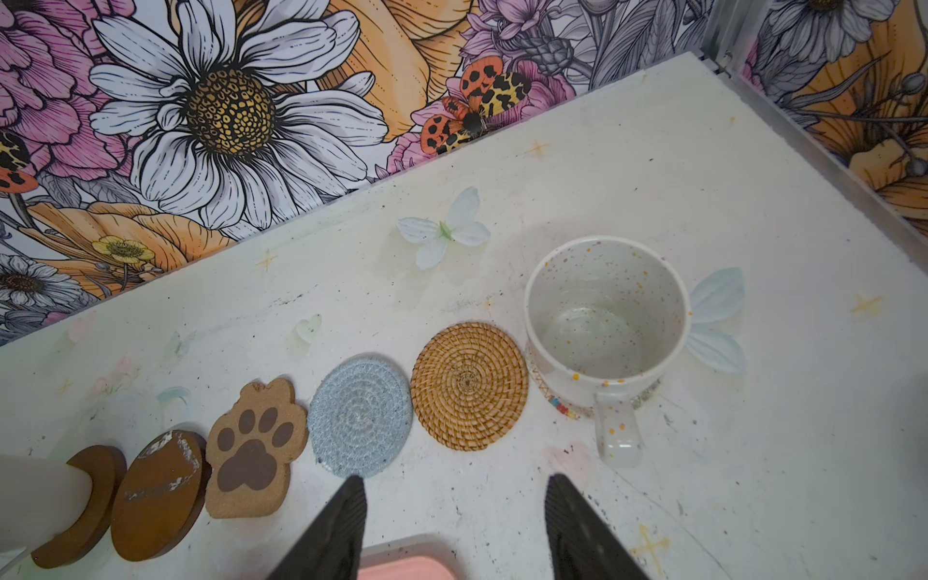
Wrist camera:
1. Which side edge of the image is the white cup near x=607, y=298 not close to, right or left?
left
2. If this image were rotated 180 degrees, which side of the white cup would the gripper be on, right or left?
right
